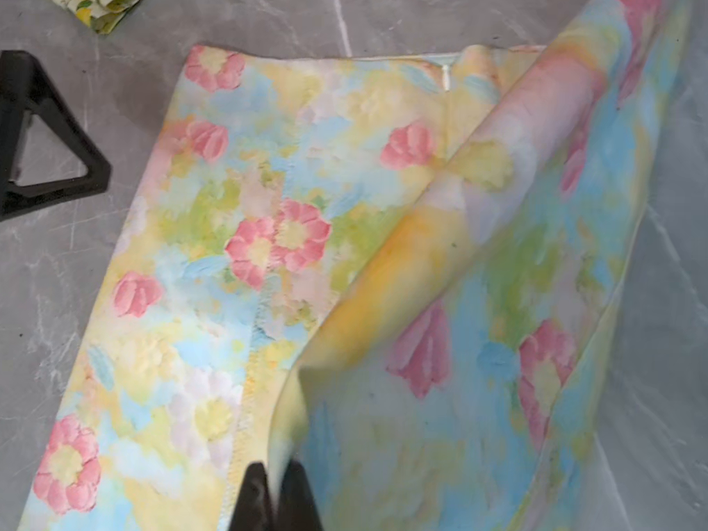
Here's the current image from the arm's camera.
Input: Report the depth value at the floral skirt located at (201, 262).
Output: 297 mm
Input: Which of pixel (116, 521) and pixel (201, 83) is at the greater distance from the camera?
Output: pixel (201, 83)
Input: Of pixel (281, 430) and pixel (158, 192), which sits deeper in the scene?
Output: pixel (158, 192)
Input: Distance of pixel (231, 305) from the lens?
Output: 289 mm
